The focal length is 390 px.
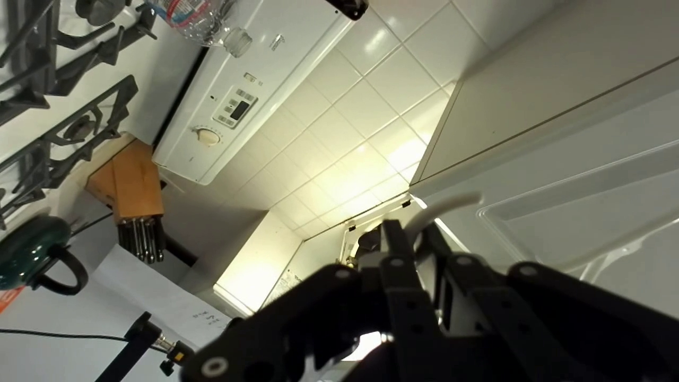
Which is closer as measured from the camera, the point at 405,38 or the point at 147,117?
the point at 405,38

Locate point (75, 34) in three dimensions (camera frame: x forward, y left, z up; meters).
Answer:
(0.542, 0.371, 0.222)

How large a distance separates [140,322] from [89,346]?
1.214m

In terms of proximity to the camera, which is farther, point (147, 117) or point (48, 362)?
point (48, 362)

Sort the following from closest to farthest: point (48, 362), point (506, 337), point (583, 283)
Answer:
point (506, 337) → point (583, 283) → point (48, 362)

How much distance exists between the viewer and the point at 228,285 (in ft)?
3.697

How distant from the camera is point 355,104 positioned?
83.4 cm

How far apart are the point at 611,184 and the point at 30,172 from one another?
92.4 centimetres

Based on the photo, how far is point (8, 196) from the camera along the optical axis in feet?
2.486

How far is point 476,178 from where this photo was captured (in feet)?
1.517

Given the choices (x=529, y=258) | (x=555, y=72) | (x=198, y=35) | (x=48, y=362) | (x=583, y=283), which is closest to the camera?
(x=583, y=283)

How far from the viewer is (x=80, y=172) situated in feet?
3.332

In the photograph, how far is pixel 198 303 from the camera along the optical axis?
3.745ft

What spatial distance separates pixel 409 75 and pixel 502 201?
1.185 ft

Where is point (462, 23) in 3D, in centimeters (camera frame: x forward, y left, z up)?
(64.2, -19.9, 28.1)

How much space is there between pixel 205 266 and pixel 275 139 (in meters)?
0.704

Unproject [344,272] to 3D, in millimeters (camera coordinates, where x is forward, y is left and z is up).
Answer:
(117, -1, -24)

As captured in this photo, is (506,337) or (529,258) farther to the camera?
(529,258)

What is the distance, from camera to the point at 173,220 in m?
1.565

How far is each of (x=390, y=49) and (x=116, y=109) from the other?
1.996 feet

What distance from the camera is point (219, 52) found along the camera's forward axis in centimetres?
71.2

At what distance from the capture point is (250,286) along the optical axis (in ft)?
3.821
